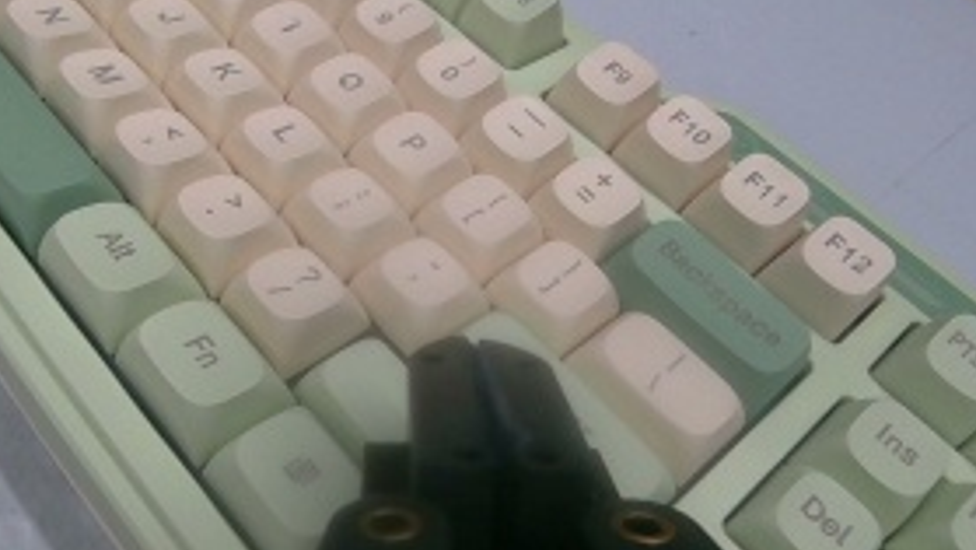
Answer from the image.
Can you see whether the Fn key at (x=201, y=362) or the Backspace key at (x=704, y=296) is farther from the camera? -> the Backspace key
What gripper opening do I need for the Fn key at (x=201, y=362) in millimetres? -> approx. 17 mm
